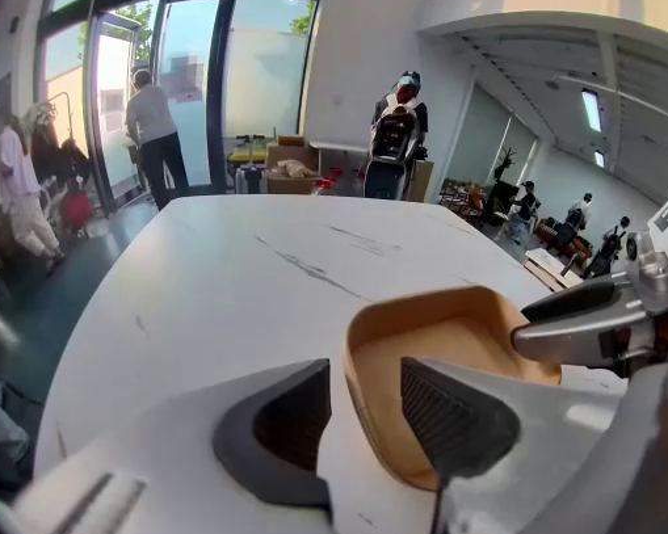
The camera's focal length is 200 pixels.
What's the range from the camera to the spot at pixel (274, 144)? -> It's roughly 1.62 m from the lens.
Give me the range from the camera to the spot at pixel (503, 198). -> Looks like 2.85 m.
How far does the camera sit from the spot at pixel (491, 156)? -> Around 2.72 m.
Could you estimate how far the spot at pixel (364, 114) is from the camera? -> The camera is 1.84 m from the spot at pixel (364, 114).
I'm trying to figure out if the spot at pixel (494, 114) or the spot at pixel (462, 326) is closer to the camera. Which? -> I'd say the spot at pixel (462, 326).
